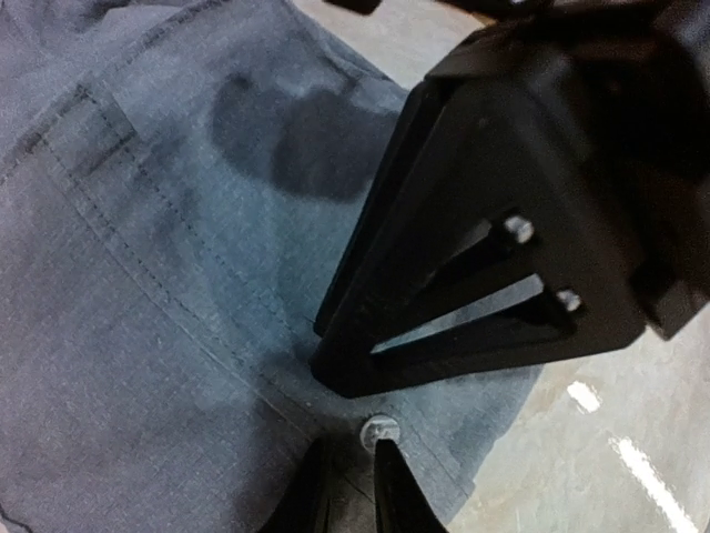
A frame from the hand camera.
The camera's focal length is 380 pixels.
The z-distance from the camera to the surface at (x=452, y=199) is 0.06 m.
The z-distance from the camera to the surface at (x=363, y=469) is 0.11 m.
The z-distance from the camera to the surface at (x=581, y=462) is 0.14 m.
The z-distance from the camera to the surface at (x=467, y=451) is 0.13 m.
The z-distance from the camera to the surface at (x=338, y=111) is 0.14 m.
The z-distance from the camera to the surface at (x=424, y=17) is 0.21 m.
